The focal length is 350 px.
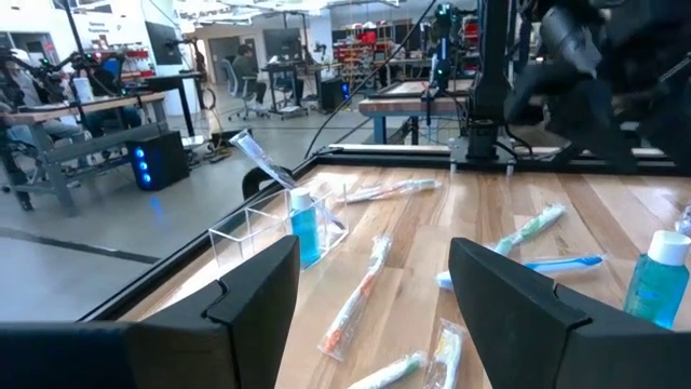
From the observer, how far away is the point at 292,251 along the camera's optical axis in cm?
9.3

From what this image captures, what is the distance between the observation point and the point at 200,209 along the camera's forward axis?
2.86 meters

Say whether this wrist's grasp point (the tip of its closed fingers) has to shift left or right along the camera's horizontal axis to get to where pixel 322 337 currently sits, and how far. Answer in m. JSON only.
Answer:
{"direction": "left", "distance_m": 0.034}

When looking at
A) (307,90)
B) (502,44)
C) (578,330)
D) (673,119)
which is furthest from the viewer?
(307,90)

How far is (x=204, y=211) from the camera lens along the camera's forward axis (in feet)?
9.19

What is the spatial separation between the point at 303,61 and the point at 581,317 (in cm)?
515.8

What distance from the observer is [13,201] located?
3.37m

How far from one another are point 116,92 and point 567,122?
3.47 metres

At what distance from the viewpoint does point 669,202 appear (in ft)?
1.73

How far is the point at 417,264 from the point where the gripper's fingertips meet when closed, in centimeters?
33.4

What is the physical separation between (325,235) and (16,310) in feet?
7.17

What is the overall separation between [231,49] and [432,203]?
4780mm

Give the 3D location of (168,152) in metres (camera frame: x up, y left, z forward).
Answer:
(0.438, 1.740, 3.383)

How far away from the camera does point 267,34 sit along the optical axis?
4.69 metres

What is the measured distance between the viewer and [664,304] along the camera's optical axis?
268mm

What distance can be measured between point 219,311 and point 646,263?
33.4 cm

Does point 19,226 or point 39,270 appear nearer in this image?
point 39,270

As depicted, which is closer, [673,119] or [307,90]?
[673,119]

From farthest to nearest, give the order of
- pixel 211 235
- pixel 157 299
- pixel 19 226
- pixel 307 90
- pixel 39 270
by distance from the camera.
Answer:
pixel 307 90 > pixel 19 226 > pixel 39 270 > pixel 211 235 > pixel 157 299

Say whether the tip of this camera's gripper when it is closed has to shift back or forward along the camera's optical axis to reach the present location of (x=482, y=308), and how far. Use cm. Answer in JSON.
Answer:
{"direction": "back", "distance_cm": 2.2}

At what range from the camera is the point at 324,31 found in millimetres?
4733

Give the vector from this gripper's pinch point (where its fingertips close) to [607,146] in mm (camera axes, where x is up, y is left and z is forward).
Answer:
(62, -206, 179)

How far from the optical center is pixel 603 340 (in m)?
0.05

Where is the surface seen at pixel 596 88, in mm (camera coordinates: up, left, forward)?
(92, -209, 290)

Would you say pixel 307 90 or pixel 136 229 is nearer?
pixel 136 229

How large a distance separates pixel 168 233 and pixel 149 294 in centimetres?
233.8

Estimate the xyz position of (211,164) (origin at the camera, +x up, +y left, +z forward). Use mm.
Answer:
(376, 1554, 3962)
